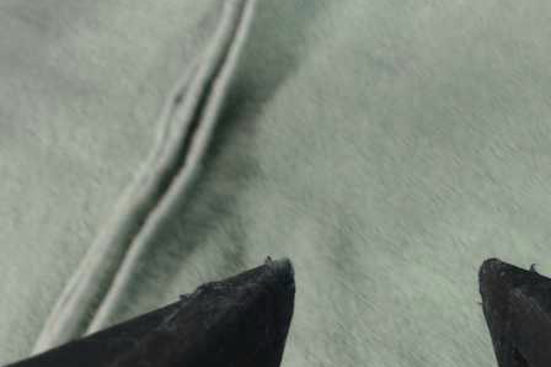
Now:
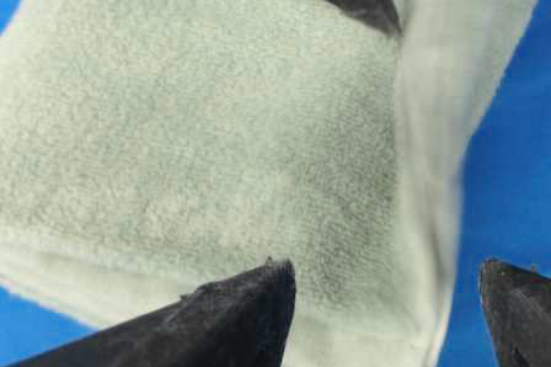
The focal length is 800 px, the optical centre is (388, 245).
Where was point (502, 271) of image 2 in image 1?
on the gripper
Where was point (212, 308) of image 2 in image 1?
on the gripper
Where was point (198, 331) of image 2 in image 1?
on the gripper
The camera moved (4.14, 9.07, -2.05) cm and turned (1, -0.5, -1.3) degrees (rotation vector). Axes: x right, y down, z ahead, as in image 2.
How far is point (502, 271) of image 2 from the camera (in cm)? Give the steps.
In image 1: it moves with the camera, so can't triangulate
Depth: about 14.1 cm
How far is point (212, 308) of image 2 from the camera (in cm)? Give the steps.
In image 1: it moves with the camera, so can't triangulate
Depth: about 11.4 cm
